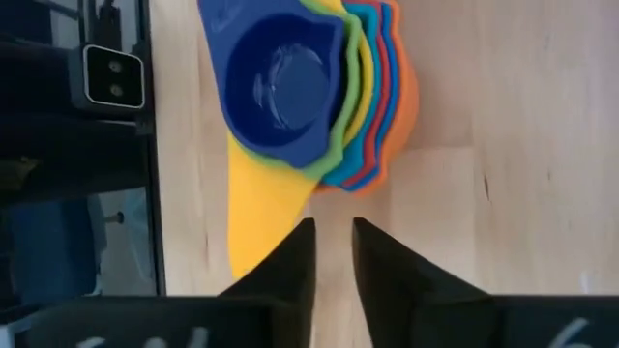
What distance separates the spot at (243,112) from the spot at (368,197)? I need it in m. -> approx 0.087 m
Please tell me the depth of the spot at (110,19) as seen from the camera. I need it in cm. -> Around 24.6 cm.
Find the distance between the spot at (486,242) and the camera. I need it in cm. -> Somewhere near 15.0 cm.
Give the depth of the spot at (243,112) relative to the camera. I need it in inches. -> Roughly 5.0 in.
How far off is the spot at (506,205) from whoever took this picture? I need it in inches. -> It's 5.7 in away.
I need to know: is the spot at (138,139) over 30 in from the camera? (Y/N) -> N.
